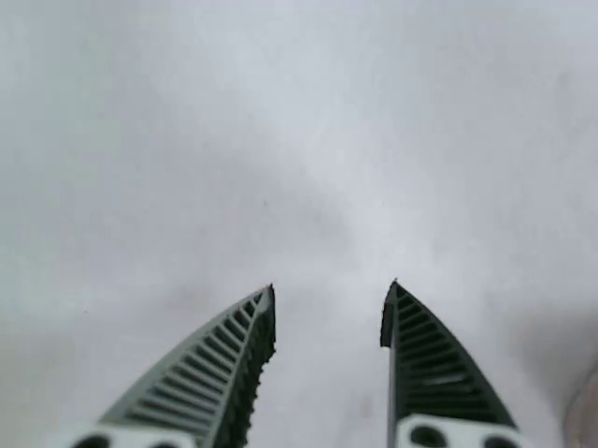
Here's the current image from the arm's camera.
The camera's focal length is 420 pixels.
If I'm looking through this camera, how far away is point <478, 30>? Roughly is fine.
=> 146 mm
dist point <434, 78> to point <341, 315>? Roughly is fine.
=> 88 mm
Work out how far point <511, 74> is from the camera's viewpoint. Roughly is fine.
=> 147 mm
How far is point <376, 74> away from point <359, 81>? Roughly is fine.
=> 6 mm
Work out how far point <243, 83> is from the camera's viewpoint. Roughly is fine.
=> 141 mm
